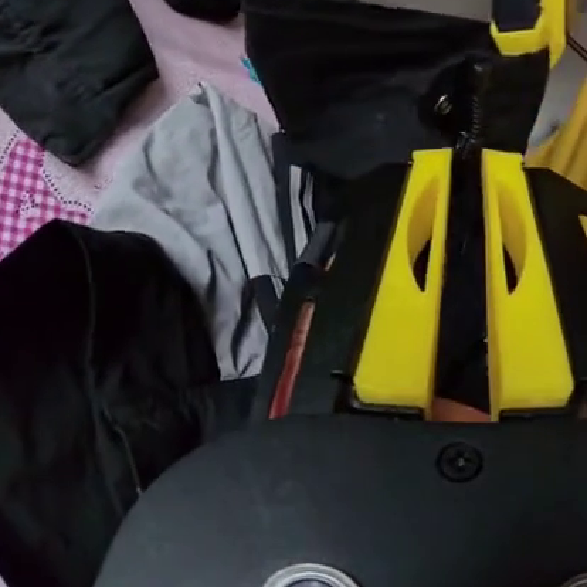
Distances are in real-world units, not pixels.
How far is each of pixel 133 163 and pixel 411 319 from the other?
0.906ft

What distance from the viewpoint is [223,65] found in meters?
0.470

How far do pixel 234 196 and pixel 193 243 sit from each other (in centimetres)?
6.5

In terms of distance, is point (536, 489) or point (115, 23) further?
point (115, 23)

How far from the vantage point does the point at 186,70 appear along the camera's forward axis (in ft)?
1.356

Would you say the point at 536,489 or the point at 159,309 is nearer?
the point at 536,489

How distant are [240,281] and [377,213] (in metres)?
0.195

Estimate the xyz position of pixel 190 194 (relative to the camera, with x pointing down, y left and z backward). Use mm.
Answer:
(-69, 80, -303)

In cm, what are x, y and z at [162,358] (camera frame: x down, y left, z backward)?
(3.7, 7.1, -22.3)

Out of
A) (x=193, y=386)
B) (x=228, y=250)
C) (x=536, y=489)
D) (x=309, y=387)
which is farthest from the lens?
(x=228, y=250)

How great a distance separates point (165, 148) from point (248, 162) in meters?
0.071

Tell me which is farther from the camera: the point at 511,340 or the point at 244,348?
the point at 244,348

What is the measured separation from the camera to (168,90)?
14.89 inches

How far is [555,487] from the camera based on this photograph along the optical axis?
0.046 meters

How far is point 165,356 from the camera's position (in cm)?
22.4

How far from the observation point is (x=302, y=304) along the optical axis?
8.5 cm

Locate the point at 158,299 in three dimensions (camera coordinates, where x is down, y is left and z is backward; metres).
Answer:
(0.007, 0.077, -0.235)

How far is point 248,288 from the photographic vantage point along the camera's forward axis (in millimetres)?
283

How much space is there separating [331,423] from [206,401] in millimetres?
172

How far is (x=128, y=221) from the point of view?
0.879ft

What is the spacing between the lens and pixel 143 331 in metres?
0.225

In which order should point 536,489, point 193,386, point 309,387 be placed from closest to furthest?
point 536,489
point 309,387
point 193,386

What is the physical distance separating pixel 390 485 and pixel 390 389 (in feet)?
0.062
